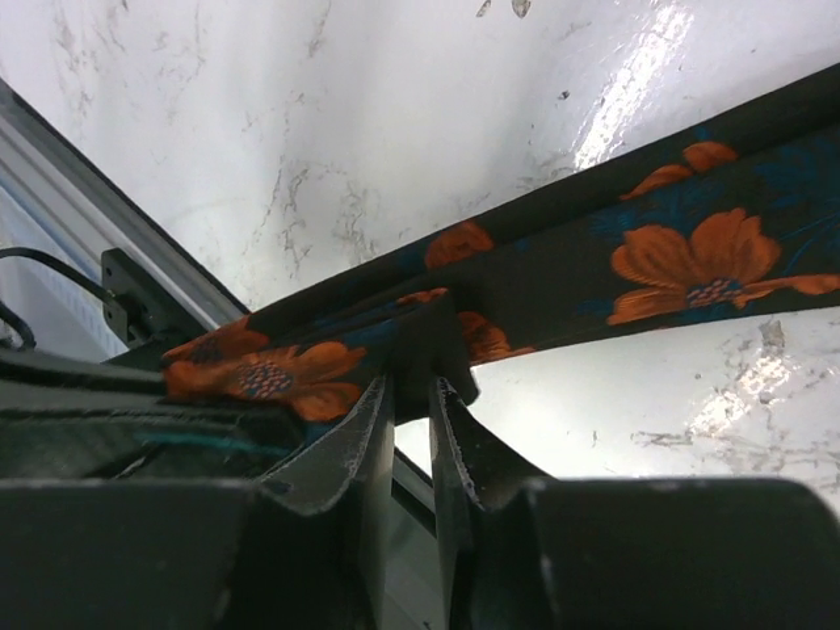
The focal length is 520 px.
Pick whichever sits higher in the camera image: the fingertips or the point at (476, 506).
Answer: the fingertips
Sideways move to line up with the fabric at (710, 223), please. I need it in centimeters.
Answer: right 7.2 centimeters
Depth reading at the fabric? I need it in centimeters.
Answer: about 12.2 centimeters
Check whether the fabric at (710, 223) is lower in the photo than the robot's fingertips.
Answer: no
